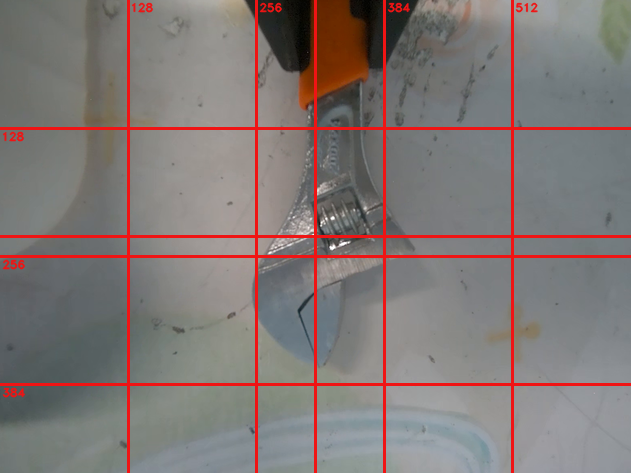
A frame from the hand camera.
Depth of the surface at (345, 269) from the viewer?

9.8 centimetres

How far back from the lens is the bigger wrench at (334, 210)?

9.4 centimetres

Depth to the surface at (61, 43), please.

10.4 centimetres

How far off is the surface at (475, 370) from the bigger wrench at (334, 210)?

9.1 centimetres

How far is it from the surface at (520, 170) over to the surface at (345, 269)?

8.5 centimetres

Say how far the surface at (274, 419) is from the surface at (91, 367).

7.4 centimetres

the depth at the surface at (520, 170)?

10.8 centimetres

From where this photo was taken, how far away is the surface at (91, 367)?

11.5 centimetres

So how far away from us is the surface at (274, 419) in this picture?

11.7 centimetres

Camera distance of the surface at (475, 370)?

11.6 centimetres

